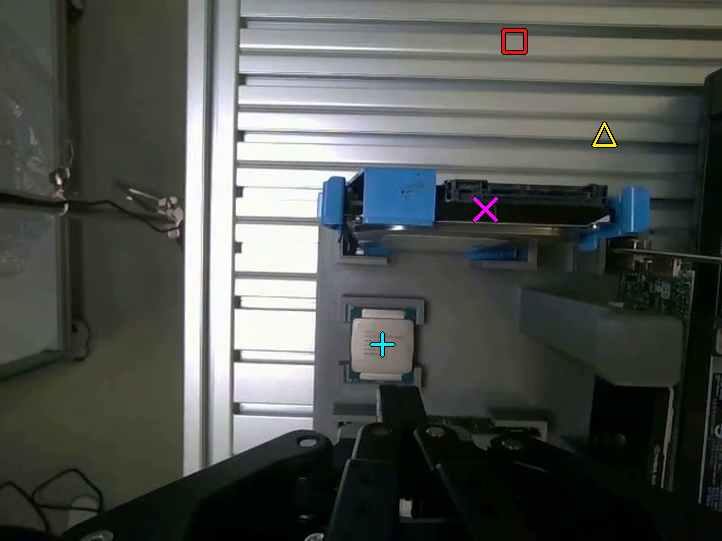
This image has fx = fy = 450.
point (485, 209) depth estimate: 16 centimetres
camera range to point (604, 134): 31 centimetres
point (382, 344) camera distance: 30 centimetres
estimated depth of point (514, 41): 31 centimetres
